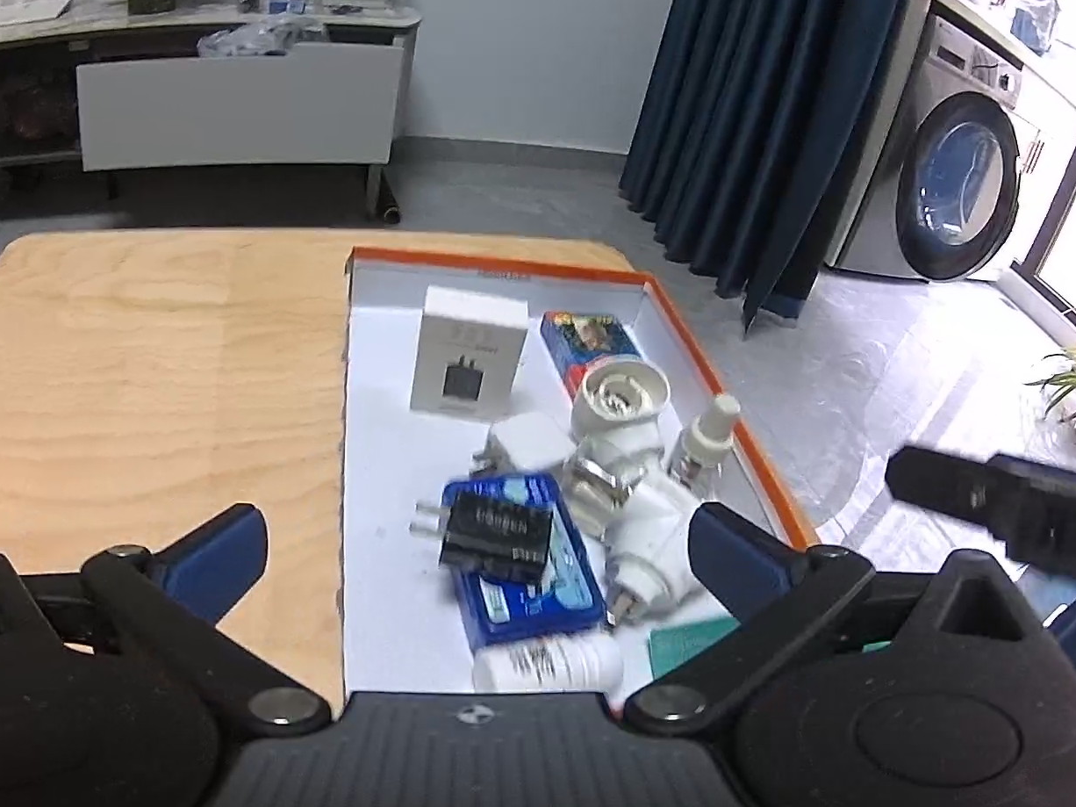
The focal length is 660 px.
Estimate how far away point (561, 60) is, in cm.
140.6
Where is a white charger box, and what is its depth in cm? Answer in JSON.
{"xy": [470, 333], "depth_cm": 31.1}
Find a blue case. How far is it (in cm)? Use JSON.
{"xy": [568, 602], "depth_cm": 23.3}
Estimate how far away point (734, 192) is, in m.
1.163
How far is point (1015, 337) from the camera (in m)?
1.620
